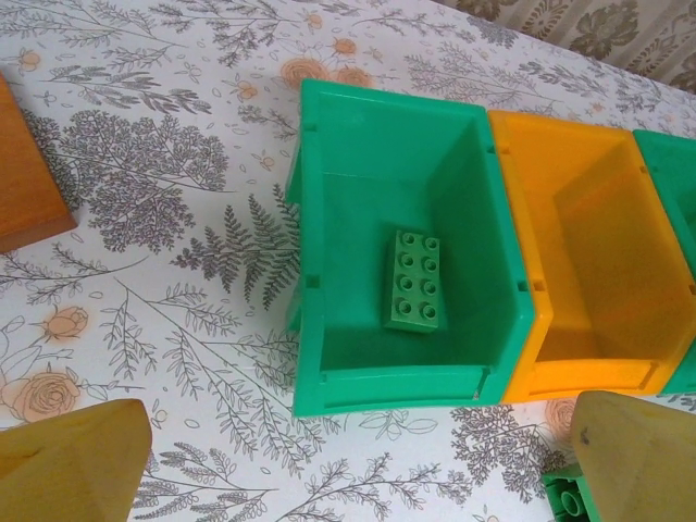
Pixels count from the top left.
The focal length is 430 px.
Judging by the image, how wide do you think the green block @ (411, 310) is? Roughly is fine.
0.03 m, roughly.
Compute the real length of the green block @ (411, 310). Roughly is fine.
It measures roughly 0.07 m.
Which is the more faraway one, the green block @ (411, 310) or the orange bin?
Farther: the orange bin
